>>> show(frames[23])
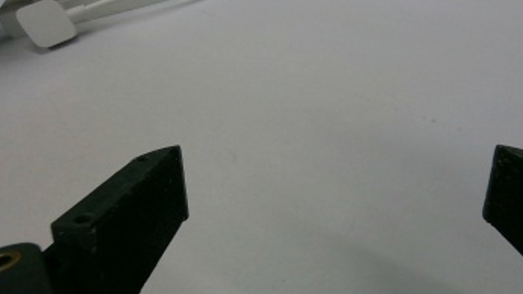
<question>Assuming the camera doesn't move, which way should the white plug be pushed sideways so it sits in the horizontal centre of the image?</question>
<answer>right</answer>
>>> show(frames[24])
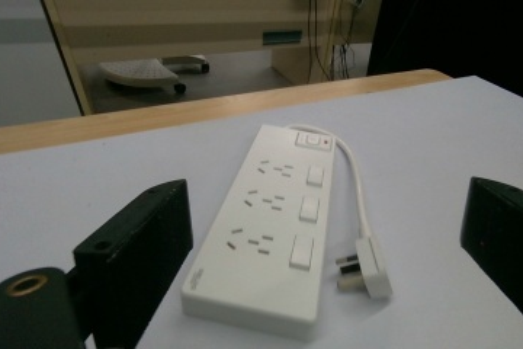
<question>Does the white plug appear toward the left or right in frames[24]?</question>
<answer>right</answer>
